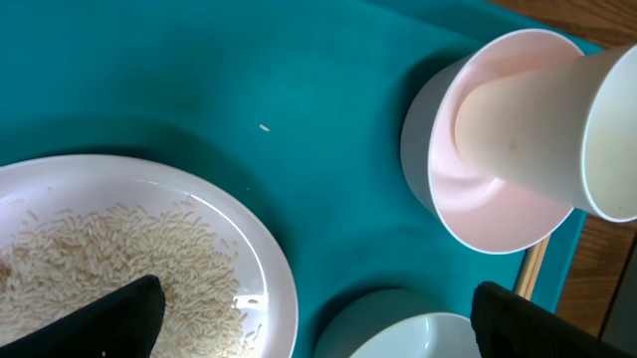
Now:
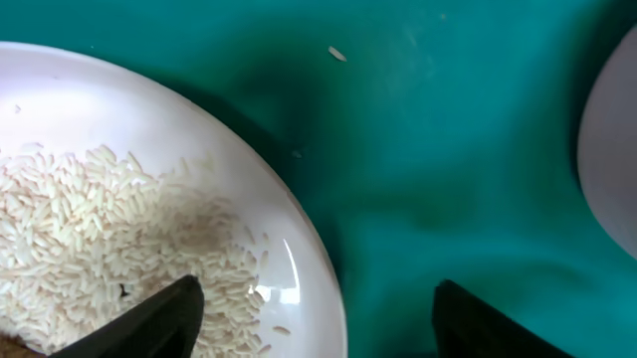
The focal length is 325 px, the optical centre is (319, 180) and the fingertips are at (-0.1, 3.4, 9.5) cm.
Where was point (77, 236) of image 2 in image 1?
[108, 267]
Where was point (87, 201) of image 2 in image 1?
[111, 243]
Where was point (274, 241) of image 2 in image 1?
[241, 244]
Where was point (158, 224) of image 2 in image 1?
[164, 248]
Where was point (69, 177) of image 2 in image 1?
[94, 229]
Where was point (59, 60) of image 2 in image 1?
[79, 160]
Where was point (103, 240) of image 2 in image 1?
[127, 266]
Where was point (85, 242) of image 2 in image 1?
[114, 270]
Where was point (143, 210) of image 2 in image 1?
[153, 241]
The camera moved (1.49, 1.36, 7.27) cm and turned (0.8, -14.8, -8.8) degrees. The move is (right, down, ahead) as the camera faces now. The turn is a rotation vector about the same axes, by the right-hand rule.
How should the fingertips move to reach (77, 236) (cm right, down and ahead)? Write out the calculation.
Same point in image 1: (108, 267)
Lens distortion: small
With the camera's turn undone = (108, 267) rotated by (-0.8, 14.8, 8.8) degrees = (202, 238)
Shift in x = 202 - 77 = 125 px
Pixels from centre = 202 - 319 = -117 px
Depth = (focal length * move right - pixels from centre * move ahead) / shift = (325 * 1.49 - (-117) * 7.27) / 125 = (484.25 - (-850.59)) / 125 = 1334.84 / 125 = 10.7 cm
Right of the camera = (x - centre x) * depth / focal length = (77 - 319) * 10.7 / 325 = -8.0 cm
Down from the camera = (y - centre y) * depth / focal length = (236 - 180) * 10.7 / 325 = 1.8 cm
From the fingertips = (right, down, depth) - fingertips = (-8.0, 1.8, 10.7) - (-0.1, 3.4, 9.5) = (-7.9, -1.6, 1.2) cm
Between the fingers? no
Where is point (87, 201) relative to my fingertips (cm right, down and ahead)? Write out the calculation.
Same point in image 1: (111, 243)
Lens distortion: small
With the camera's turn undone = (111, 243) rotated by (-0.8, 14.8, 8.8) degrees = (208, 217)
Shift in x = 208 - 87 = 121 px
Pixels from centre = 208 - 319 = -111 px
Depth = (focal length * move right - pixels from centre * move ahead) / shift = (325 * 1.49 - (-111) * 7.27) / 121 = (484.25 - (-806.97)) / 121 = 1291.22 / 121 = 10.7 cm
Right of the camera: about -7.8 cm
Down from the camera: about 0.7 cm
From the fingertips = (right, down, depth) - fingertips = (-7.8, 0.7, 10.7) - (-0.1, 3.4, 9.5) = (-7.7, -2.7, 1.2) cm
Between the fingers? no
